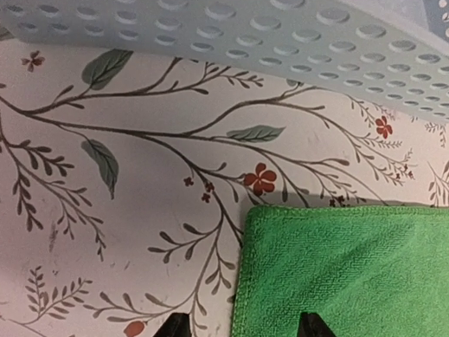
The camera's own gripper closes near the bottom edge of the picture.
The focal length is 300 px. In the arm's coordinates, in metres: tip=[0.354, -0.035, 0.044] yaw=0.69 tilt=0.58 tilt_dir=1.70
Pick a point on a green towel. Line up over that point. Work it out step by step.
Green towel: pixel (416, 288)
Going straight down, the gripper lands at: (216, 289)
Offset right in the picture ≈ 0.144 m
Offset up in the picture ≈ -0.025 m
Picture right, in the arm's axes = (cos(yaw), sin(yaw)) = (cos(0.69), sin(0.69)) = (0.771, 0.637)
Picture up, in the arm's axes = (-sin(yaw), cos(yaw)) = (-0.637, 0.771)
Move = offset right × picture right + offset up × picture up = 0.144 × (0.771, 0.637) + (-0.025) × (-0.637, 0.771) = (0.127, 0.072) m
New position = tip + move = (0.354, -0.035) + (0.127, 0.072) = (0.481, 0.037) m
Length of the move = √(0.127² + 0.072²) = 0.146 m
Lined up already (within 0.02 m)? 0.146 ≥ 0.02, so no
